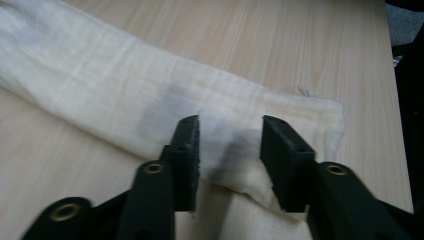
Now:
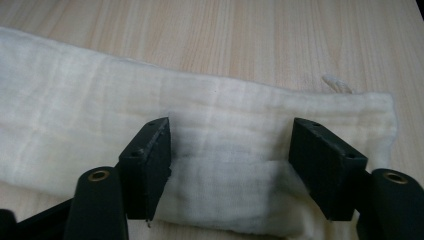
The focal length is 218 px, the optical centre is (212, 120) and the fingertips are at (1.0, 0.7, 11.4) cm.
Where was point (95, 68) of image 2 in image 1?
[128, 45]
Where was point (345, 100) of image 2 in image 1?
[309, 100]
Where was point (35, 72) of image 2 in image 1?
[83, 39]
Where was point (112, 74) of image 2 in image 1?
[140, 51]
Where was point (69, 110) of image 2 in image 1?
[102, 69]
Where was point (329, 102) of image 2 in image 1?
[297, 99]
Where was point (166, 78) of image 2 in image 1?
[179, 61]
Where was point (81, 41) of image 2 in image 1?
[120, 25]
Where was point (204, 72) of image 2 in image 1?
[210, 63]
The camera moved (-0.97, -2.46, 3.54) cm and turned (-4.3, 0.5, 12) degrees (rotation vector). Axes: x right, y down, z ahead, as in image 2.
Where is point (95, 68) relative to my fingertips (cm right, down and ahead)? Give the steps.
Same point in image 1: (128, 45)
Lens distortion: small
With the camera's turn undone = (128, 45) rotated by (4.3, -0.5, -12) degrees = (108, 46)
Parallax in y = 46 - 68 = -22 px
Pixels from centre = 46 - 120 = -74 px
Depth = (focal length · move down - pixels from centre · move ahead) / parallax = (218 · (-2.46) - (-74) · 3.54) / (-22) = (-536.28 - (-261.96)) / (-22) = -274.32 / (-22) = 12.5 cm
Right of the camera = (x - centre x) · depth / focal length = (95 - 212) · 12.5 / 218 = -6.7 cm
Down from the camera = (y - centre y) · depth / focal length = (68 - 120) · 12.5 / 218 = -3.0 cm
Offset = (right, down, depth) - fingertips = (-6.7, -3.0, 12.5) - (1.0, 0.7, 11.4) = (-7.7, -3.7, 1.1) cm
Would the fingertips close on that exact spot? no
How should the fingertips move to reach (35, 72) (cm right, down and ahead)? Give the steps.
Same point in image 1: (83, 39)
Lens distortion: small
With the camera's turn undone = (83, 39) rotated by (4.3, -0.5, -12) degrees = (61, 50)
Parallax in x = 61 - 35 = 26 px
Pixels from centre = 61 - 212 = -151 px
Depth = (focal length · move right - pixels from centre · move ahead) / parallax = (218 · (-0.97) - (-151) · 3.54) / 26 = (-211.46 - (-534.54)) / 26 = 323.08 / 26 = 12.4 cm
Right of the camera ≈ -10.2 cm
Down from the camera ≈ -2.8 cm
Offset = (right, down, depth) - fingertips = (-10.2, -2.8, 12.4) - (1.0, 0.7, 11.4) = (-11.2, -3.5, 1.0) cm
Would the fingertips close on that exact spot? no
